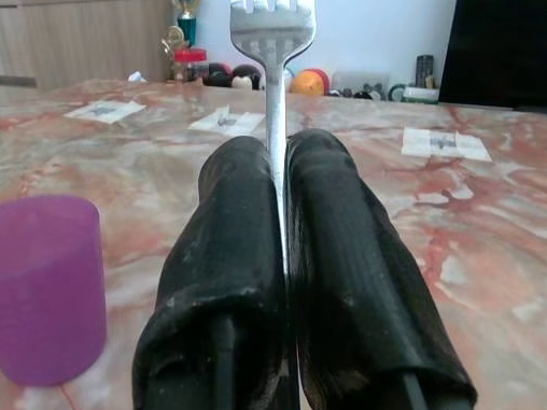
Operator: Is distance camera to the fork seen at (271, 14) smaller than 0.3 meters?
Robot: Yes
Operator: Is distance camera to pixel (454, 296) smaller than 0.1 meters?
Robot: No
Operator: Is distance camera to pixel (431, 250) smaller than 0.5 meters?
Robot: Yes
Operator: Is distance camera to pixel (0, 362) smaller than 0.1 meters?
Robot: No
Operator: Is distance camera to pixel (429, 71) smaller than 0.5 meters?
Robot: No
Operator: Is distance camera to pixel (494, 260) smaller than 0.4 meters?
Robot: Yes
